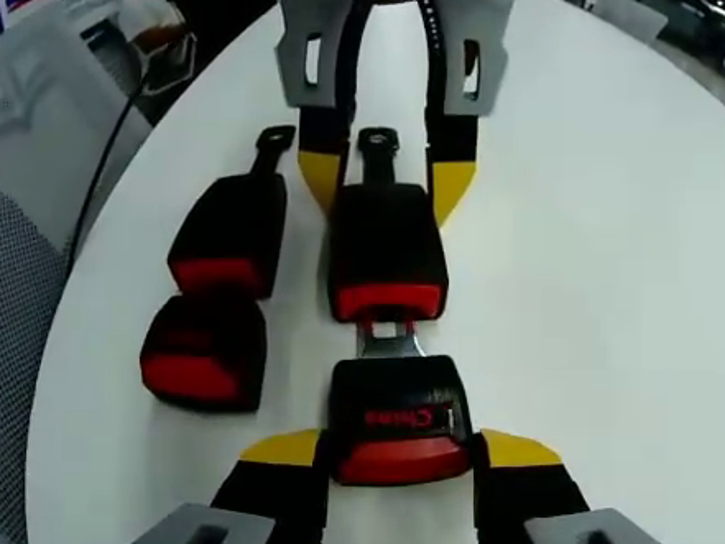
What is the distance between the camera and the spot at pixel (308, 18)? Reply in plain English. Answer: Along the camera's viewing axis, the spot at pixel (308, 18) is 114 millimetres out.
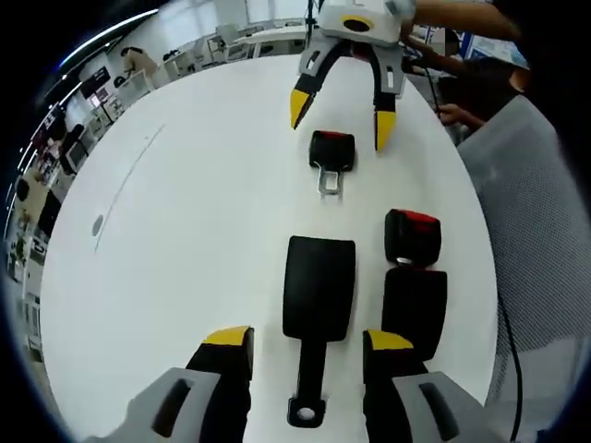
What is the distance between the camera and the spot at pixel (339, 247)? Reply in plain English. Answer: Along the camera's viewing axis, the spot at pixel (339, 247) is 143 millimetres out.
